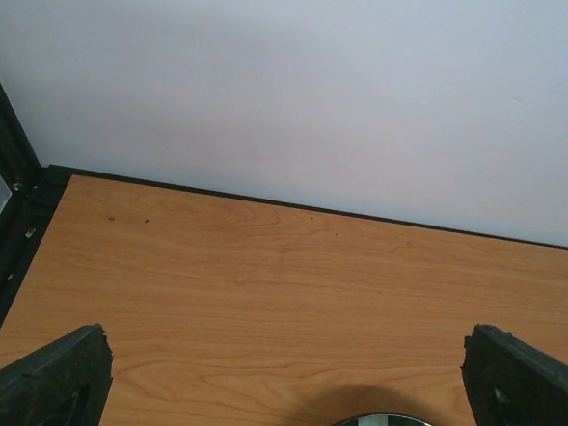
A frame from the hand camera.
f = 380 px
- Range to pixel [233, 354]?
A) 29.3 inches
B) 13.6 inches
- B
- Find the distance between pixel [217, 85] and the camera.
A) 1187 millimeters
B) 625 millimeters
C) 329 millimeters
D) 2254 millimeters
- C
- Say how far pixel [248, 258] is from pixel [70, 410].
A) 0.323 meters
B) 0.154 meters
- A
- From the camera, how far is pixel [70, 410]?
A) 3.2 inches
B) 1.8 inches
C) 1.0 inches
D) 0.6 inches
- A
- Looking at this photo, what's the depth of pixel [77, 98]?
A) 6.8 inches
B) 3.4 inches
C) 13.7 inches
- C
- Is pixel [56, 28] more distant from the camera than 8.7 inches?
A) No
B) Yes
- B
